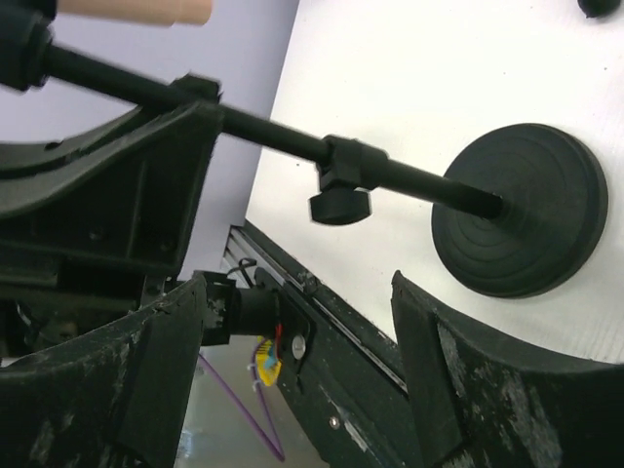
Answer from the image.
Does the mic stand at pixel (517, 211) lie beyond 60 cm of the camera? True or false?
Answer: false
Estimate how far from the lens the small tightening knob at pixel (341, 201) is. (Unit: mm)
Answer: That's 181 mm.
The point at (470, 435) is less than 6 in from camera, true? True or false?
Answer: true
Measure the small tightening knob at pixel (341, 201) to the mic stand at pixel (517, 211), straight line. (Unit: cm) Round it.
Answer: My estimate is 13 cm.
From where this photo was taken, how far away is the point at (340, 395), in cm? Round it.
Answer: The camera is 38 cm from the point at (340, 395).
